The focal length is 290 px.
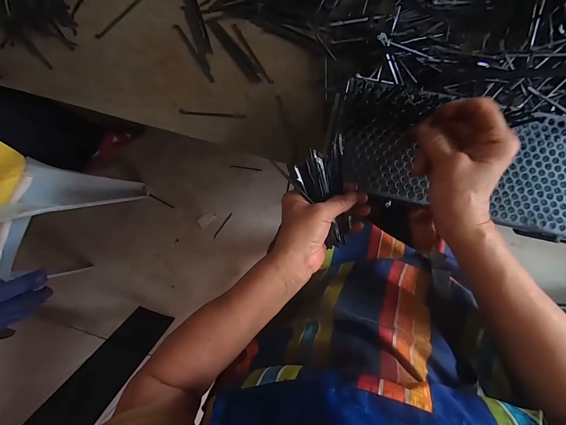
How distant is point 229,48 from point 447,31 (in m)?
0.333

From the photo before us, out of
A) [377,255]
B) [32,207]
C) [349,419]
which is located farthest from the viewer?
[32,207]

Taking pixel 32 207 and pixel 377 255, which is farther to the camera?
pixel 32 207

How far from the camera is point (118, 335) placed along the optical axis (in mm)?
922

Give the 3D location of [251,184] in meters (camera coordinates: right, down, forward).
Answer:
(-0.109, -0.096, 1.011)

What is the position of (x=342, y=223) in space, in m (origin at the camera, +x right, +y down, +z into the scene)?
(0.076, 0.014, 0.368)

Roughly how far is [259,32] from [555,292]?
1.166 metres

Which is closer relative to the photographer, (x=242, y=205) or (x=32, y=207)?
(x=32, y=207)

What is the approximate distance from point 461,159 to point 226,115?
36.2 cm

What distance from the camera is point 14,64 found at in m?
0.504

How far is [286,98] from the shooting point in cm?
47.8

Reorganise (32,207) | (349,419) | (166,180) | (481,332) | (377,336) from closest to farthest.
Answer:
(349,419)
(377,336)
(481,332)
(32,207)
(166,180)

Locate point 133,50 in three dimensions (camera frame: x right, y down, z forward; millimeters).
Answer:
(-245, -266, 489)

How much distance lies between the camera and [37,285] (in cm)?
69.5

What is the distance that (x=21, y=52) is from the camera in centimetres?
50.5

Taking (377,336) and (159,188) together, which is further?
(159,188)

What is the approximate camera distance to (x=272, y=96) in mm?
481

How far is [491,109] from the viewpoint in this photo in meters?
0.262

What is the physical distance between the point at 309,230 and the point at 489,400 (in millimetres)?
209

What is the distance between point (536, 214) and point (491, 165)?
18.1 cm

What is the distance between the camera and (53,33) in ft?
1.651

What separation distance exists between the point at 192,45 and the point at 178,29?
0.036m

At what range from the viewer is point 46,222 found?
0.837 meters
